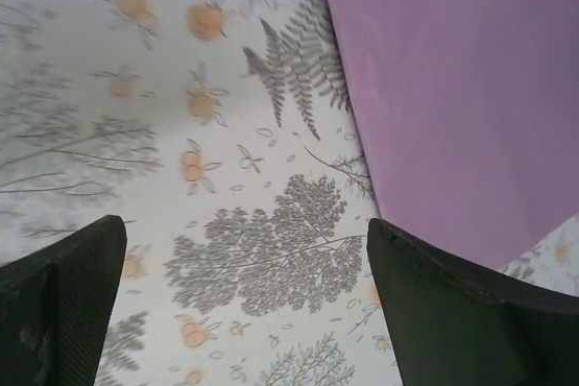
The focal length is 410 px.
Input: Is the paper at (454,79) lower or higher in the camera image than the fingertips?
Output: Higher.
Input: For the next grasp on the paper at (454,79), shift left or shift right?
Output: Right.
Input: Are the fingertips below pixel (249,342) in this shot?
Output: No.
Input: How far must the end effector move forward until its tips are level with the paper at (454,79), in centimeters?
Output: About 15.7 cm.
